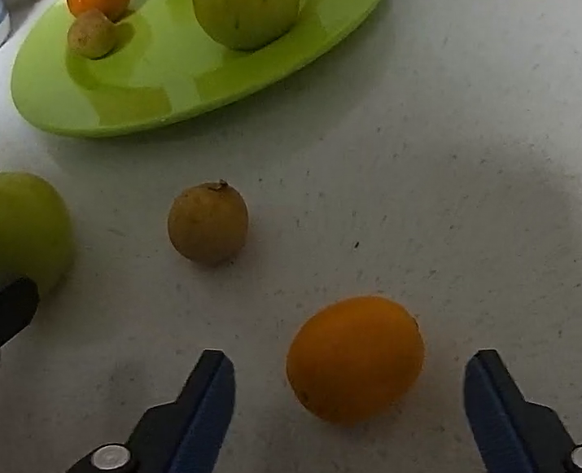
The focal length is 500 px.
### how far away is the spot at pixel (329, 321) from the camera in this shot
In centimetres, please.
About 12.4 centimetres.

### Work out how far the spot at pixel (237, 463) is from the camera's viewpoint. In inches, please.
About 5.3 inches.

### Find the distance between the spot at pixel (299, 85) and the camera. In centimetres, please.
About 21.4 centimetres.

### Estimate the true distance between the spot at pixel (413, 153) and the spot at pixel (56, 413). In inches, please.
About 6.3 inches.

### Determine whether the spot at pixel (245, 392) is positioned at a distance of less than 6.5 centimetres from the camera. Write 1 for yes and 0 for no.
0

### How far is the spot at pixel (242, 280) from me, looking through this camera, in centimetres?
About 16.6 centimetres.

